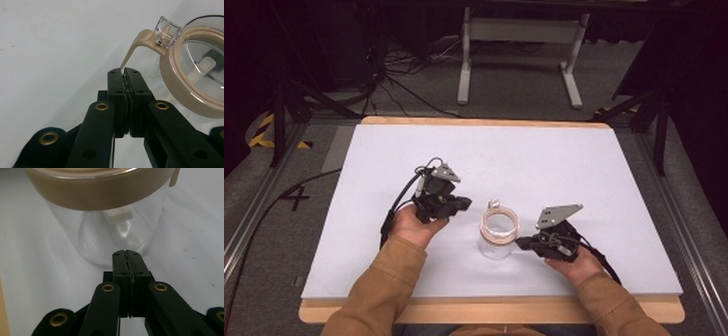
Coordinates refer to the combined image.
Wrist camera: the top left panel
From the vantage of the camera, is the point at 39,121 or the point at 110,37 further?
the point at 110,37

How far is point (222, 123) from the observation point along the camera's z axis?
0.684ft

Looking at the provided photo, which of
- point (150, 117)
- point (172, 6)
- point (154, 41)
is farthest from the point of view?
point (172, 6)

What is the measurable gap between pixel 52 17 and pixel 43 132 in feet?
0.737

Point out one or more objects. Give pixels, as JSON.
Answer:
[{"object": "tan-rimmed lid", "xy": [212, 66]}]

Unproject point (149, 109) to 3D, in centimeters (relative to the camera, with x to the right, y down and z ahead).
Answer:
(1.7, 1.1, 7.2)

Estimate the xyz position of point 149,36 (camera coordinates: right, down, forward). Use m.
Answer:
(0.031, -0.040, 0.132)

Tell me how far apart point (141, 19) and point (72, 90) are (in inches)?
6.80

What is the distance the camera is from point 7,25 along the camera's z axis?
0.220 metres

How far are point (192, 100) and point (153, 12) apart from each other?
21.7 centimetres

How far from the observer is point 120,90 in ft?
0.284

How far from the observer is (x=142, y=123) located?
8.2 cm

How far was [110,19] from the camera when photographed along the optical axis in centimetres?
25.9

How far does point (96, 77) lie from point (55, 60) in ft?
0.192

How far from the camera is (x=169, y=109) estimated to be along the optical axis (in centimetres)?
7.2

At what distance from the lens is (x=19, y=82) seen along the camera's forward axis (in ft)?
0.615

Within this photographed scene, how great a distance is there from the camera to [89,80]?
8.04 inches

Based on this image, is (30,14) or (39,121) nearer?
(39,121)
